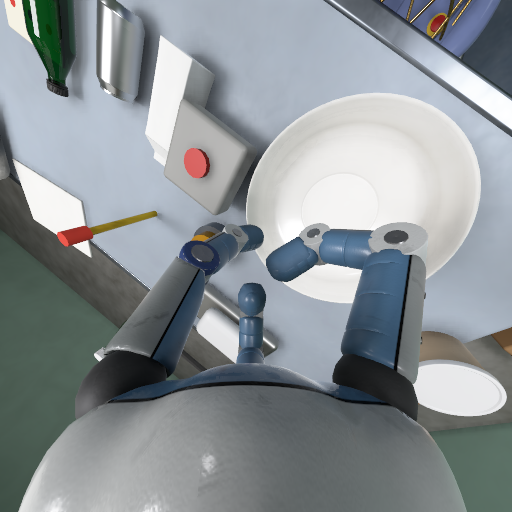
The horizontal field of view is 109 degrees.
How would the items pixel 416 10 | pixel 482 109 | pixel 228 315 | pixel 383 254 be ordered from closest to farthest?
pixel 383 254 → pixel 482 109 → pixel 228 315 → pixel 416 10

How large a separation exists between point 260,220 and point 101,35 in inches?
14.91

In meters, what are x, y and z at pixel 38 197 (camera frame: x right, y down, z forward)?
(-0.792, -0.213, 0.664)

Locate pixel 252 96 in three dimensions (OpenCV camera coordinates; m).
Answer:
(-0.006, -0.260, 0.298)

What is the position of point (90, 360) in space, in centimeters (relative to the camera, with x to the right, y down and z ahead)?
(-247.8, 156.5, 273.3)

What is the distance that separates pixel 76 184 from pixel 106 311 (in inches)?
132.75

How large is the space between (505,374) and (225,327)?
6.091 feet

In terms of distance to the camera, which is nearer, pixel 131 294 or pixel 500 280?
pixel 500 280

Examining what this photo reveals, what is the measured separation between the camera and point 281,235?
355 millimetres

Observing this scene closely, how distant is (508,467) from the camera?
115.9 cm

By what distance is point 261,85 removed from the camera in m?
0.287

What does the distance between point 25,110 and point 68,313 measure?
368.9 cm

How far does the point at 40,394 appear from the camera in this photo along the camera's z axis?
7.557ft

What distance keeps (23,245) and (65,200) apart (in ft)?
14.058

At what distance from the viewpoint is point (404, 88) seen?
0.766 feet

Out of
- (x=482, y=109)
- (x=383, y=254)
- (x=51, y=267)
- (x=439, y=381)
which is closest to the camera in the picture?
(x=383, y=254)

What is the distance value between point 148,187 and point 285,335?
0.530 meters

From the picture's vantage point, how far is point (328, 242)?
84 millimetres

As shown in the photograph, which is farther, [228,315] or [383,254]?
[228,315]

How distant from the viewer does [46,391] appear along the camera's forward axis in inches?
92.20

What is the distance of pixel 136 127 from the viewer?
1.317ft

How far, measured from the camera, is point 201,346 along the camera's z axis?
2.386 m

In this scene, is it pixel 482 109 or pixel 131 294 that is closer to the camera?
pixel 482 109
